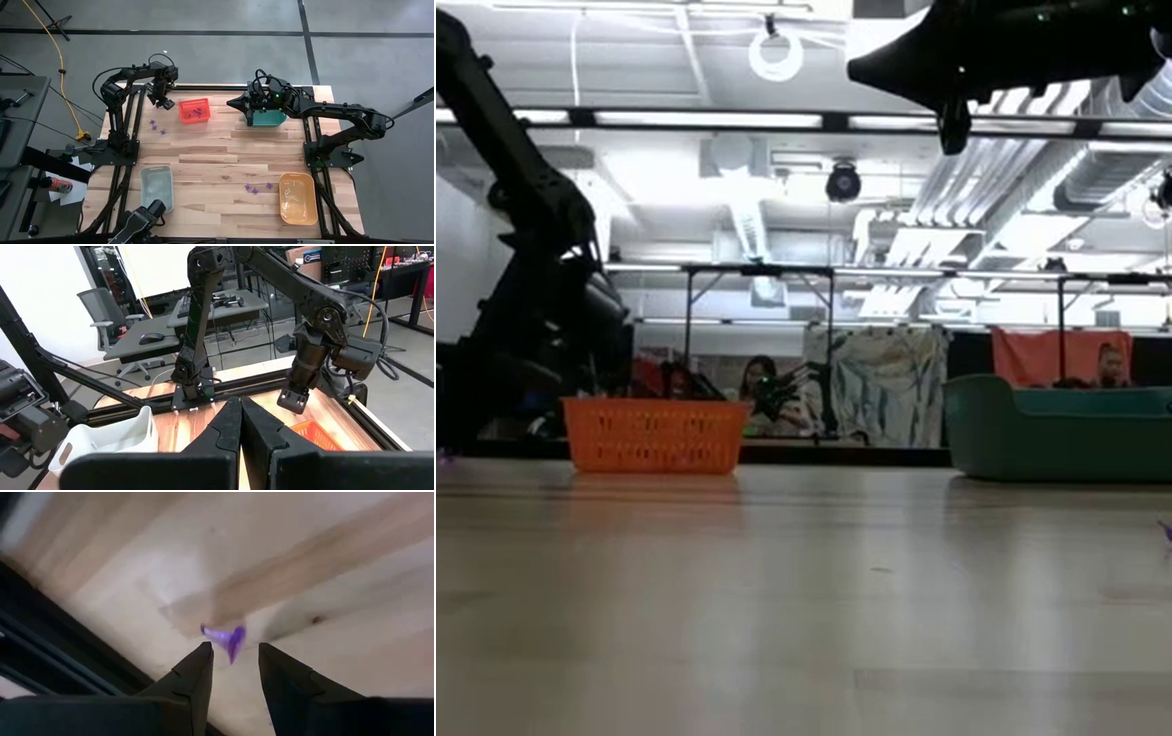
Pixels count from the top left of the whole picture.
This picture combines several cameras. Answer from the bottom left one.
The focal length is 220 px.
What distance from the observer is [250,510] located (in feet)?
0.24

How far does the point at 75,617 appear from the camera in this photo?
121 millimetres

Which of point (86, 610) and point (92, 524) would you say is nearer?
point (92, 524)

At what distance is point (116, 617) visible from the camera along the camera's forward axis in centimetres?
11.6

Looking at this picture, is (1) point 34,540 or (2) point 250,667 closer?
(1) point 34,540

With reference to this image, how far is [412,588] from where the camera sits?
81 millimetres

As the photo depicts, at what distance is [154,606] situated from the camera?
10.6 cm

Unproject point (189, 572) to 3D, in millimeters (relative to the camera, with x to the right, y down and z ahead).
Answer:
(-12, -18, 91)

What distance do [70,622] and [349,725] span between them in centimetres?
13.4

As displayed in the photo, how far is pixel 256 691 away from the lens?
0.14m

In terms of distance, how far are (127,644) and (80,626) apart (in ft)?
0.09

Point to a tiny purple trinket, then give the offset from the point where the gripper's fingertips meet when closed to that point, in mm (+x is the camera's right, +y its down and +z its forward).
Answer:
[227, 638], offset (-5, -7, 4)

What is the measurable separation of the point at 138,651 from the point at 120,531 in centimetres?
7.3

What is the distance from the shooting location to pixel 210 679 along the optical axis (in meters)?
0.09

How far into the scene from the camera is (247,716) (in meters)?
0.16

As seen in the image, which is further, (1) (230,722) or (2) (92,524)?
(1) (230,722)

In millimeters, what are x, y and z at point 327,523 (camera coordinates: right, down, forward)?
(36, -30, 71)

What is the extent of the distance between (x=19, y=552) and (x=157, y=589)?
0.06 m
